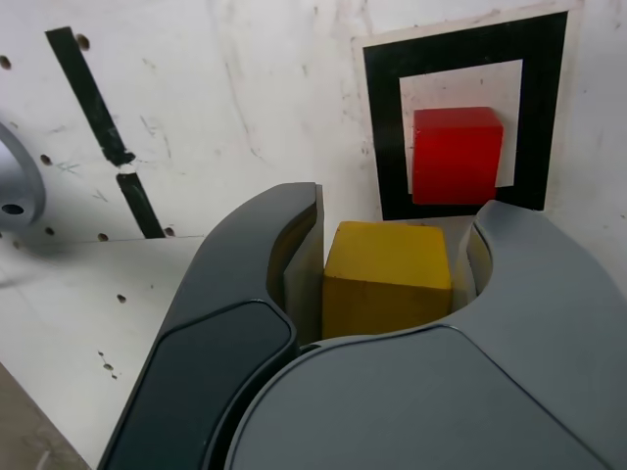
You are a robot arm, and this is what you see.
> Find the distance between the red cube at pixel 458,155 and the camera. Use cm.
18.1 centimetres
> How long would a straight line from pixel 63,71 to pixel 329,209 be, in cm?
19.3 centimetres
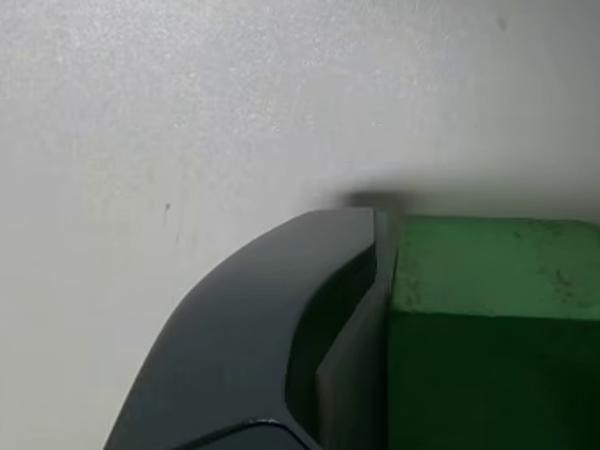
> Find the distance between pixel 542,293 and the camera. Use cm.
10.7 centimetres
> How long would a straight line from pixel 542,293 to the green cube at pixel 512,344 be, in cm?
1.1 centimetres
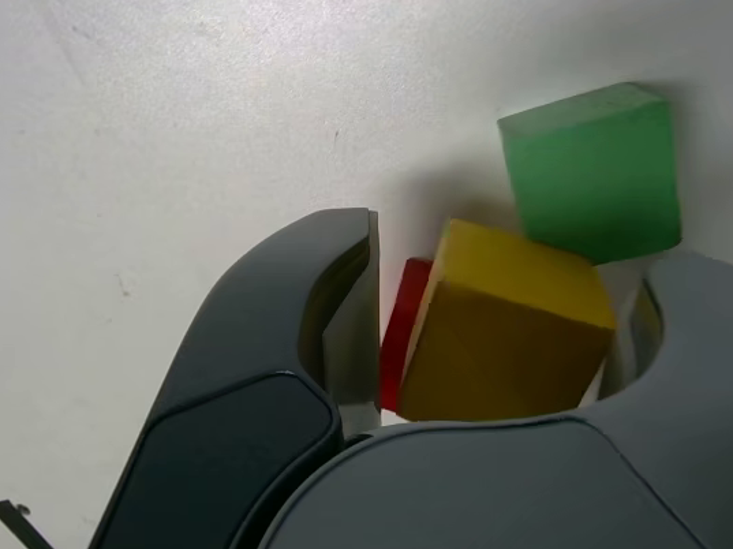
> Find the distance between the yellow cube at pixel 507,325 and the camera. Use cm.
11.4 centimetres
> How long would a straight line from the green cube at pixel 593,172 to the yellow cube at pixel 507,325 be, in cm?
5.1 centimetres
